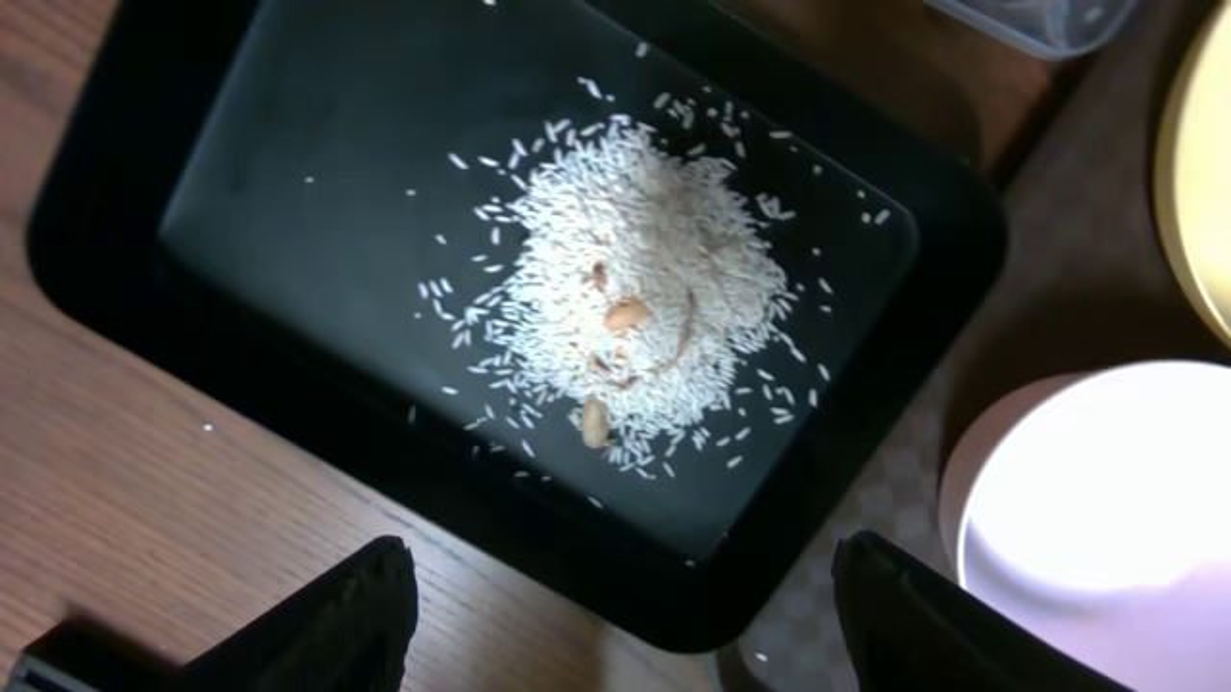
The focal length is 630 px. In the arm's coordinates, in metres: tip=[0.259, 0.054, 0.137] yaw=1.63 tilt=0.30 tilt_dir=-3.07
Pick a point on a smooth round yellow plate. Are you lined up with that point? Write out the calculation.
Smooth round yellow plate: pixel (1195, 133)
Where the gripper would land: (619, 383)
Error right in the image ≈ 0.195 m
Error up in the image ≈ 0.089 m
Image right, in the arm's axes = (cos(yaw), sin(yaw)) = (cos(1.63), sin(1.63)) = (-0.059, 0.998)
Image up, in the arm's axes = (-sin(yaw), cos(yaw)) = (-0.998, -0.059)
Move = error right · image right + error up · image up = 0.195 · (-0.059, 0.998) + 0.089 · (-0.998, -0.059) = (-0.100, 0.189) m
Goal = tip + move = (0.259, 0.054) + (-0.100, 0.189) = (0.159, 0.243) m
Length of the move = √((-0.100)² + 0.189²) = 0.214 m
Lined up (within 0.02 m)? 0.214 ≥ 0.02, so no
